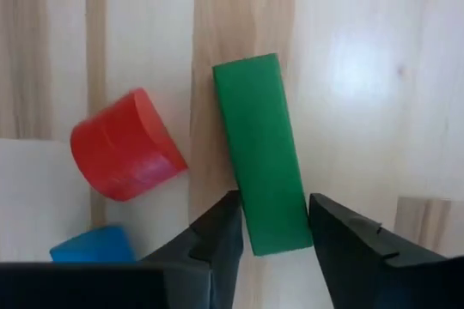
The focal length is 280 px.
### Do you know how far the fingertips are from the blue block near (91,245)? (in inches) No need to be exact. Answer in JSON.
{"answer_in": 3}

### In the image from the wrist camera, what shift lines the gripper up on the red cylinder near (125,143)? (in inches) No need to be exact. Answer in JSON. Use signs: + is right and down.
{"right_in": -2, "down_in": -1}

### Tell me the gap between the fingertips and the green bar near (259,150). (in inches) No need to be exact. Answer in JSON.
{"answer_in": 1}

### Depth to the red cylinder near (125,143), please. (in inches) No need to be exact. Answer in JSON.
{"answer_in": 4}

